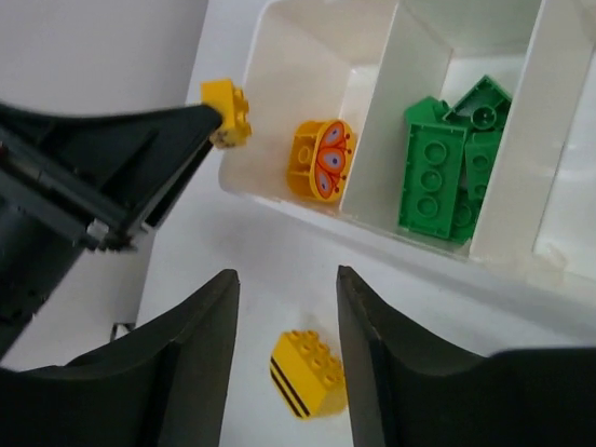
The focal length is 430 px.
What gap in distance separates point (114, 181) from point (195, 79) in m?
0.446

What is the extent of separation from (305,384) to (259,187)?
0.148 m

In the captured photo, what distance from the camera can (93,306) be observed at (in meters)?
0.700

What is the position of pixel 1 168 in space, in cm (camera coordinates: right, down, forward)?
(-13.9, -2.6, 19.9)

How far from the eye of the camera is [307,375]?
11.87 inches

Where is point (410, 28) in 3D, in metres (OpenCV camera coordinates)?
(0.066, -0.115, 0.248)

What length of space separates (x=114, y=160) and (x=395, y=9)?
175mm

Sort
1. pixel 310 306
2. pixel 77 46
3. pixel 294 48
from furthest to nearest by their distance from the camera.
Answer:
pixel 77 46
pixel 310 306
pixel 294 48

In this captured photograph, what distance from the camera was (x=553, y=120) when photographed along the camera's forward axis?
0.201 m

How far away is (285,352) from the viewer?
1.066 feet

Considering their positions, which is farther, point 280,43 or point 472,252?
point 280,43

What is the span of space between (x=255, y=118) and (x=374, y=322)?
0.254 metres

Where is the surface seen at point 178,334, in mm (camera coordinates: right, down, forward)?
(-25, 23, 88)

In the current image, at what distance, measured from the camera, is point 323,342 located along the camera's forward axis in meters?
0.339

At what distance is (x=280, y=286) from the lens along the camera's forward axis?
0.393 m

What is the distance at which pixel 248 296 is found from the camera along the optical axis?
16.93 inches

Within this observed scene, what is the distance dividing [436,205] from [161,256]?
0.474m

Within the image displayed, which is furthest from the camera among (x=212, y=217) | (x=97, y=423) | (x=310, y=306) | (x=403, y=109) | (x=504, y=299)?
(x=212, y=217)

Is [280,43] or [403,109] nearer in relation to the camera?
[403,109]

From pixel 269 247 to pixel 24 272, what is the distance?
0.751 feet

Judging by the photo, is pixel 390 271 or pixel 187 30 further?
pixel 187 30

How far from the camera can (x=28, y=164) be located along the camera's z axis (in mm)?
203

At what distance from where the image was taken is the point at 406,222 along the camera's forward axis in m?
0.254
